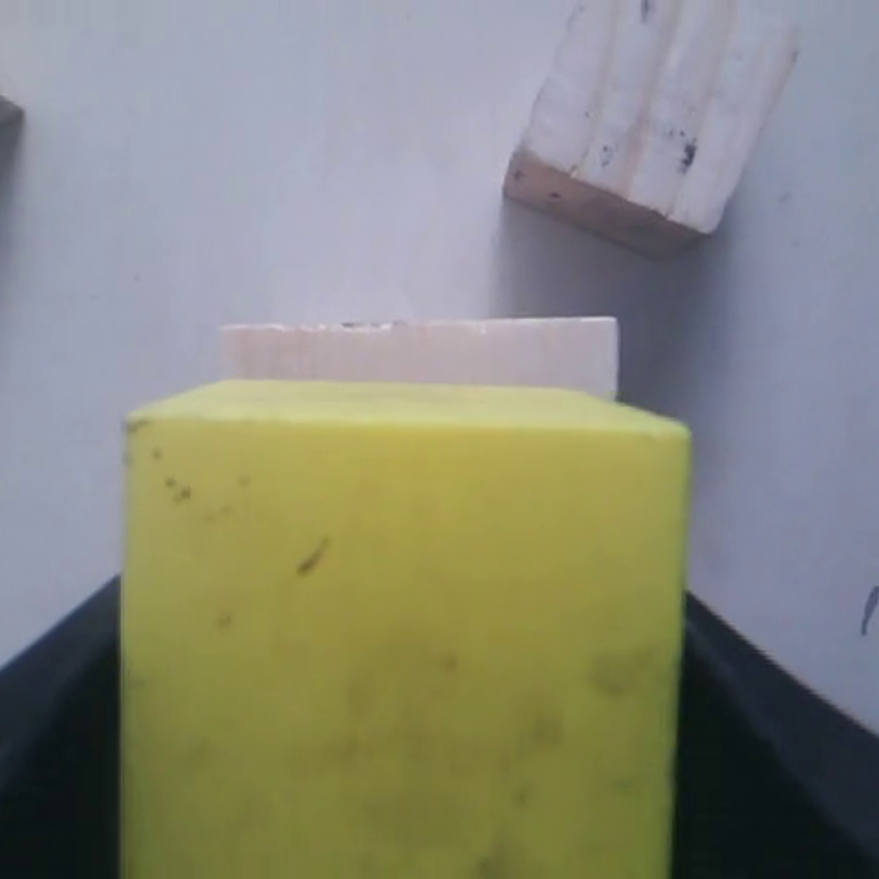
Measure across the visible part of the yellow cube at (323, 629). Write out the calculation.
Actual span ≈ 5.5 cm
Edges: (123, 629), (680, 629)
Span in the image = 680 - 123 = 557 px
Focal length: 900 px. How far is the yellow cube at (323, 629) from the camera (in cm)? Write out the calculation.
Distance = focal length * actual span / span in the image = 900 * 5.5 / 557 = 8.9 cm
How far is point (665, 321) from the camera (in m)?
0.252
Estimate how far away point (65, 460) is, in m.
0.262
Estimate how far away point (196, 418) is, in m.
0.087
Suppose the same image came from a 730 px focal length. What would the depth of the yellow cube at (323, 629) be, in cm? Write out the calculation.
Distance = focal length * actual span / span in the image = 730 * 5.5 / 557 = 7.2 cm
